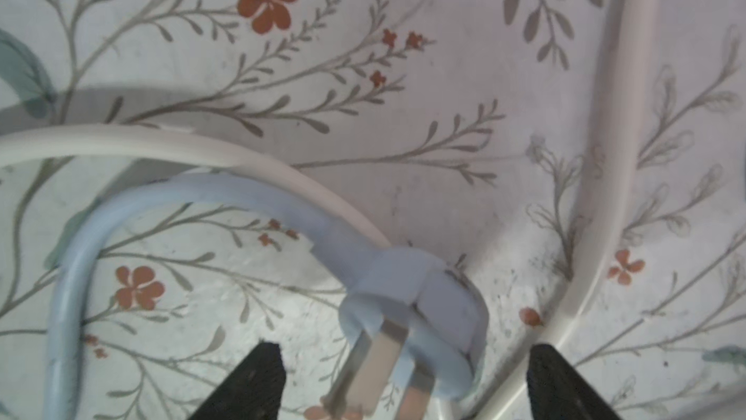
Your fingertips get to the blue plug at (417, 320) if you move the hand 0.2 centimeters right, 2.6 centimeters up and 0.8 centimeters back.
